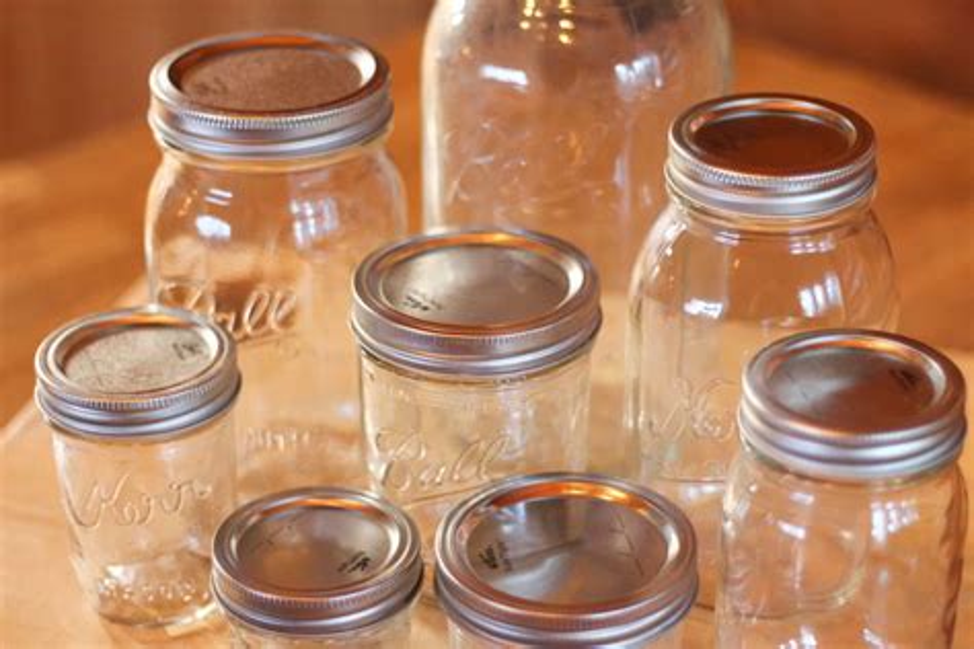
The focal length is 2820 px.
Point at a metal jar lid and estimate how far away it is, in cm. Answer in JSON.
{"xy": [475, 302], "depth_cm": 102.0}
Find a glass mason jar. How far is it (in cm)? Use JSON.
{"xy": [746, 280], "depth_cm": 101.8}
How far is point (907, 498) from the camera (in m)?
0.925
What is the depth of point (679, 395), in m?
1.056
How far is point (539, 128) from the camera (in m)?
1.139
